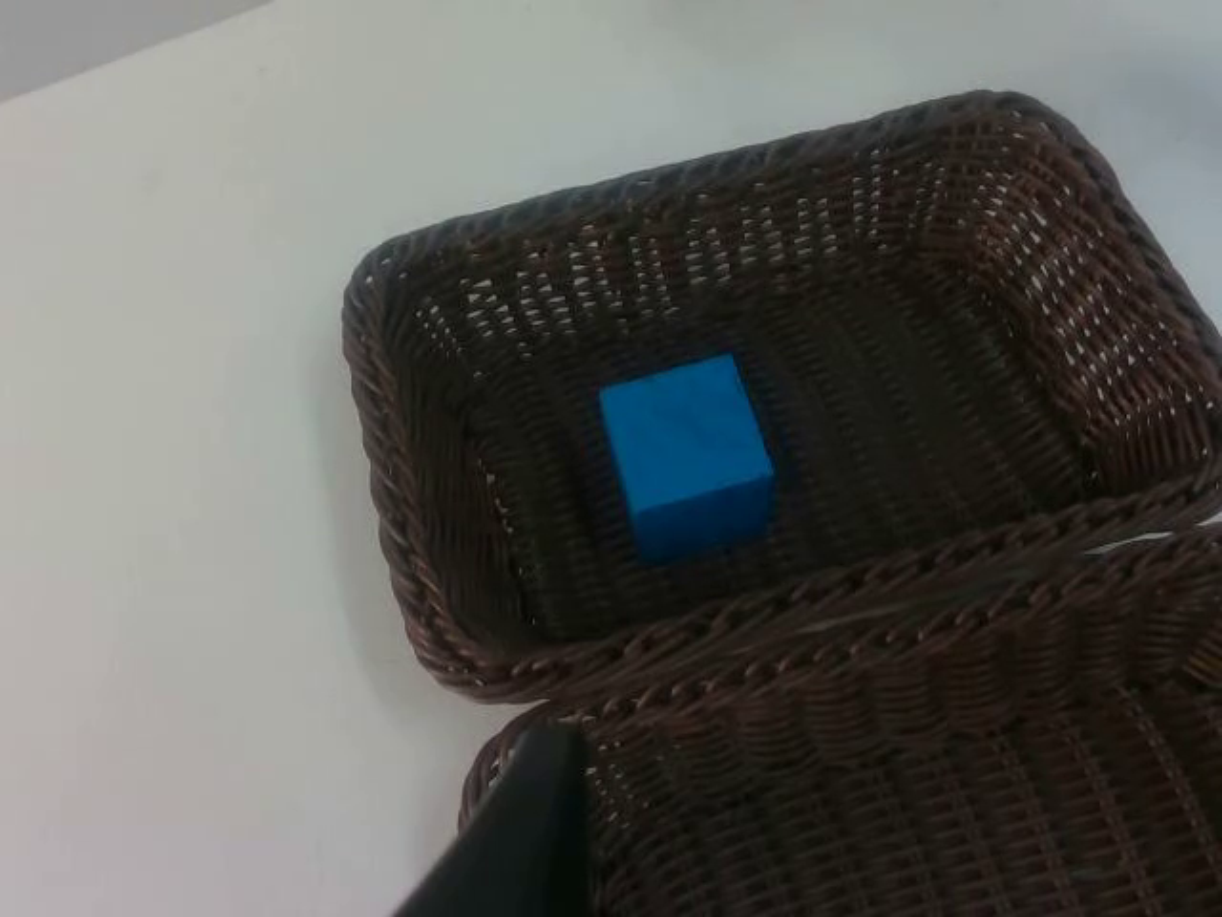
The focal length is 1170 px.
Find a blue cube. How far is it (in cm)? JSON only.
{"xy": [688, 453], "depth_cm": 39.6}
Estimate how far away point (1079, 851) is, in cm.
38.5
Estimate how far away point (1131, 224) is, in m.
0.436
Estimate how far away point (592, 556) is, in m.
0.436
